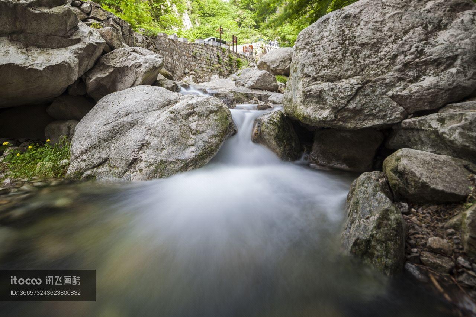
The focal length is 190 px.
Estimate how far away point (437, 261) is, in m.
1.699
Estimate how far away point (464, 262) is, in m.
1.613
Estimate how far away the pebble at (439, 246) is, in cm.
177.2
